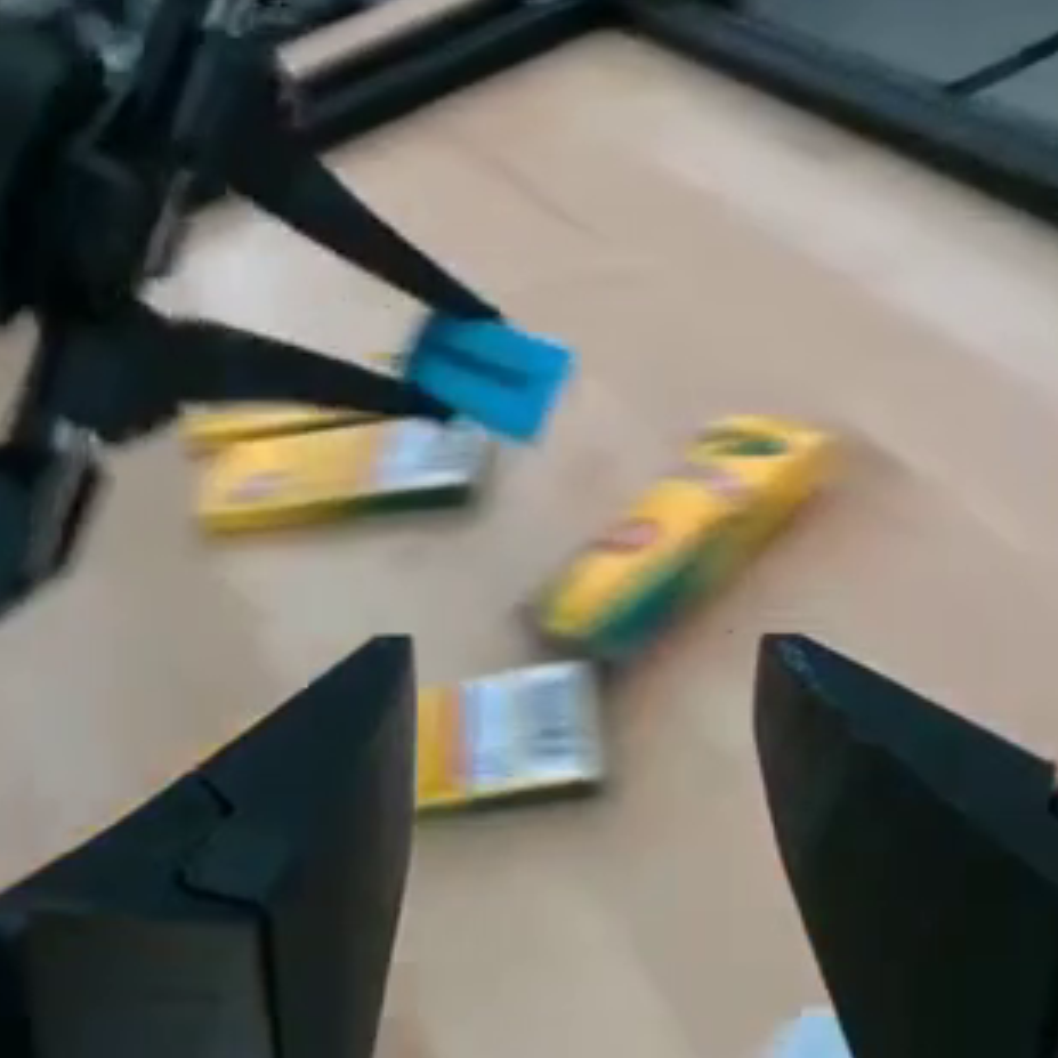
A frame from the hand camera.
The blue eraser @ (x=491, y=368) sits 0.24 m from the camera.
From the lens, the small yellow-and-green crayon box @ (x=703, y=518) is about 0.30 m away.
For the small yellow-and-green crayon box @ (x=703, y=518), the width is 0.03 m.
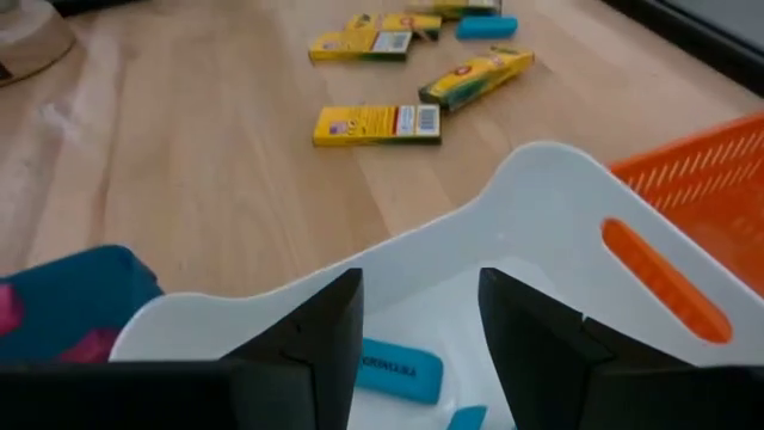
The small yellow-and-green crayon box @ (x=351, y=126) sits 0.30 m from the camera.
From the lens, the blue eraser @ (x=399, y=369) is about 0.18 m away.
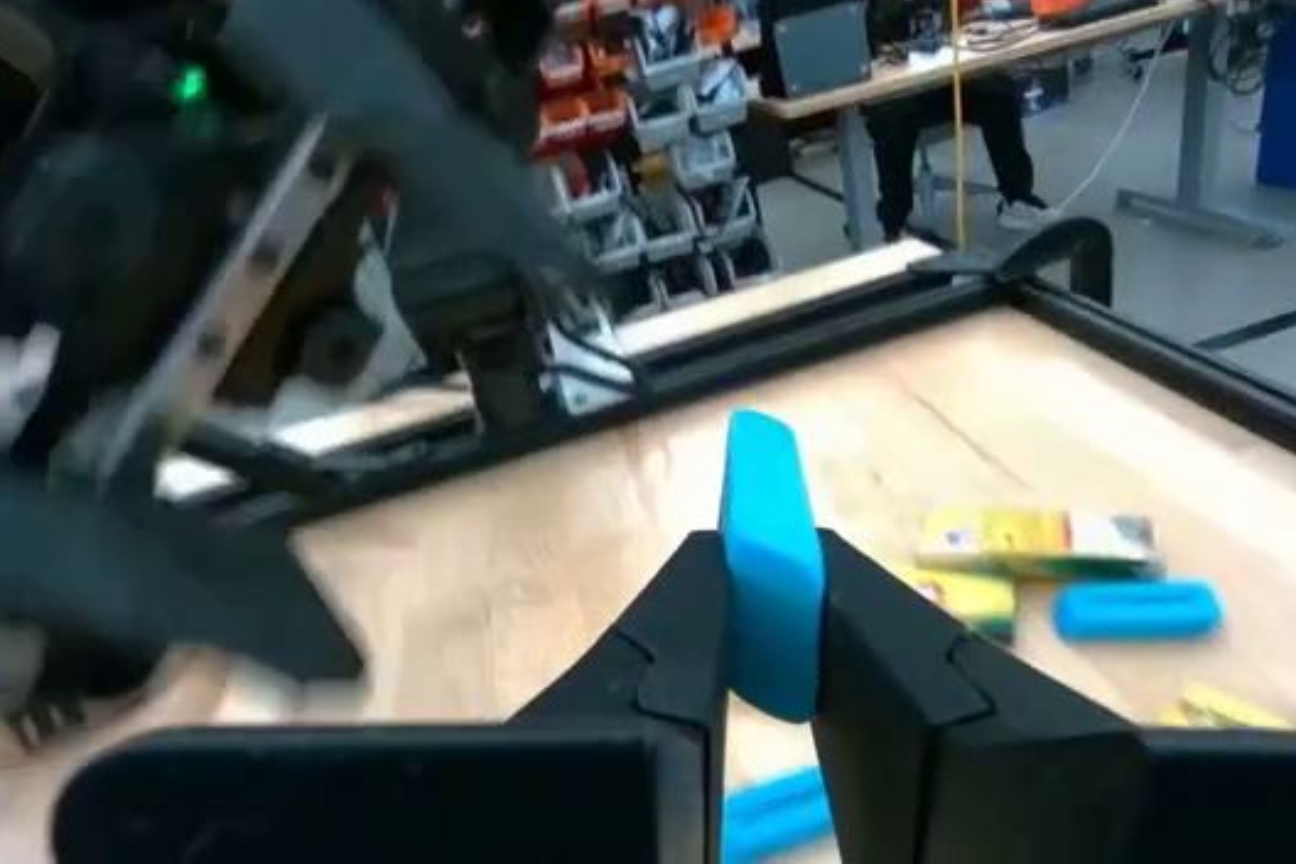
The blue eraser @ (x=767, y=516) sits 0.10 m from the camera.
